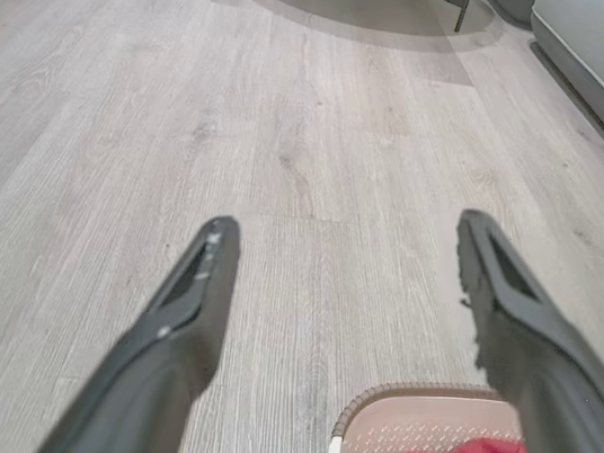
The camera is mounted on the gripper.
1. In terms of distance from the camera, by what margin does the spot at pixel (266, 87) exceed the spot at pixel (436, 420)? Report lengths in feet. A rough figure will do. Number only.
2
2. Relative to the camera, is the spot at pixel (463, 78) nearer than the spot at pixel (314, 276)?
No
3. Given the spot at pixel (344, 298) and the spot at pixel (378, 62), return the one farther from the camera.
spot at pixel (378, 62)
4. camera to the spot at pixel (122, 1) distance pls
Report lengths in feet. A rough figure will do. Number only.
5
